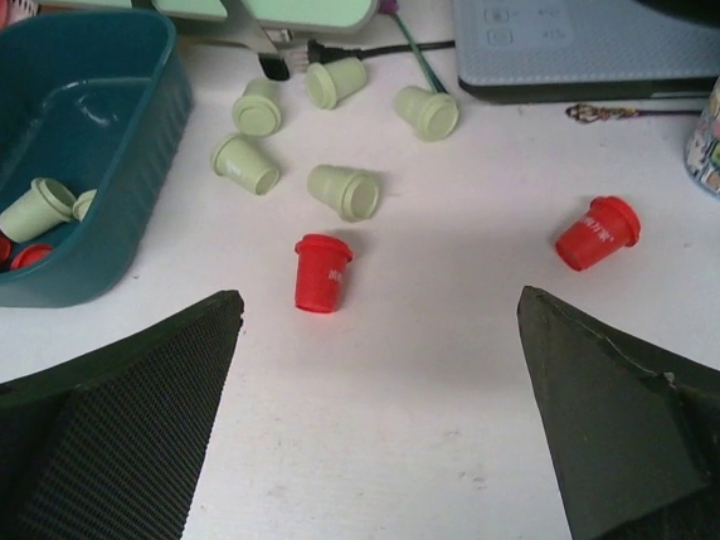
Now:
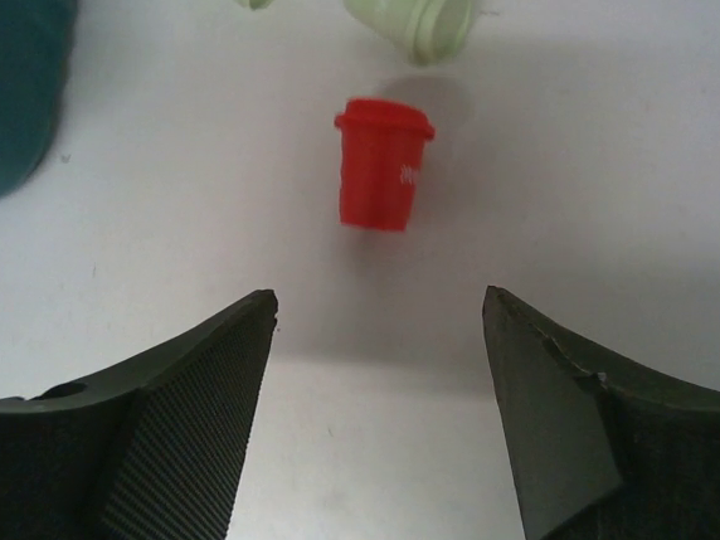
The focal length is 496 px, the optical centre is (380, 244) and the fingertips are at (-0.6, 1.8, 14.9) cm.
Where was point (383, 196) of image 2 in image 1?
[319, 288]
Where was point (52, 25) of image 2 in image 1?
[144, 204]
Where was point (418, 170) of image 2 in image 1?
[341, 274]
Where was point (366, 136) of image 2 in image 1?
[312, 253]
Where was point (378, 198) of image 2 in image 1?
[316, 289]
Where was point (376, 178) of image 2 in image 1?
[316, 277]
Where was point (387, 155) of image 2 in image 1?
[322, 264]
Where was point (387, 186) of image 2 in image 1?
[322, 282]
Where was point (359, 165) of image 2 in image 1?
[307, 270]
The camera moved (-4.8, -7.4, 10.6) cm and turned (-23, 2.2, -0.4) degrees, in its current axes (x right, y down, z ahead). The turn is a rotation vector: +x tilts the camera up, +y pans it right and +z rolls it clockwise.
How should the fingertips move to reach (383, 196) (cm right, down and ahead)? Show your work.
Same point in image 1: (319, 288)
Lens distortion: small
Corrected for the turn = (319, 288) rotated by (23, -2.2, 0.4) degrees = (296, 83)
Disparity in y = 83 - 196 = -113 px
Pixels from centre = 83 - 244 = -161 px
Depth = (focal length * move down - pixels from centre * move ahead) / disparity = (496 * (-7.4) - (-161) * 10.6) / (-113) = (-3670.4 - (-1706.6)) / (-113) = -1963.8 / (-113) = 17.4 cm
Right of the camera = (x - centre x) * depth / focal length = (383 - 380) * 17.4 / 496 = 0.1 cm
Down from the camera = (y - centre y) * depth / focal length = (196 - 244) * 17.4 / 496 = -1.7 cm
Offset = (right, down, depth) - fingertips = (0.1, -1.7, 17.4) - (-0.6, 1.8, 14.9) = (0.7, -3.5, 2.5) cm
Is that point where the fingertips would close? no
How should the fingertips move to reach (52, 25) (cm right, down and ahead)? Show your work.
Same point in image 1: (144, 204)
Lens distortion: small
Corrected for the turn = (144, 204) rotated by (23, -2.2, 0.4) degrees = (89, -21)
Disparity in y = -21 - 25 = -46 px
Pixels from centre = -21 - 244 = -265 px
Depth = (focal length * move down - pixels from centre * move ahead) / disparity = (496 * (-7.4) - (-265) * 10.6) / (-46) = (-3670.4 - (-2809)) / (-46) = -861.4 / (-46) = 18.7 cm
Right of the camera ≈ -12.5 cm
Down from the camera ≈ -8.4 cm
Offset = (right, down, depth) - fingertips = (-12.5, -8.4, 18.7) - (-0.6, 1.8, 14.9) = (-11.9, -10.2, 3.8) cm
Is that point where the fingertips would close? no
